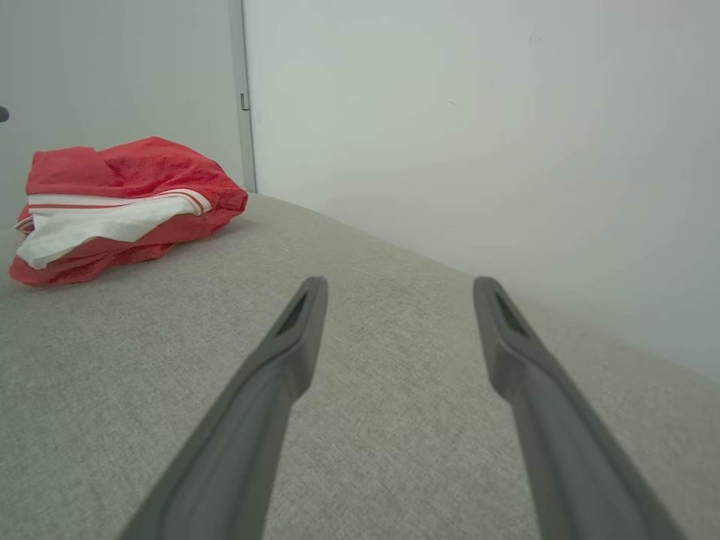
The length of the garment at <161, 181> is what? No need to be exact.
approximately 0.22 m
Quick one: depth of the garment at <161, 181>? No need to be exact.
approximately 0.37 m
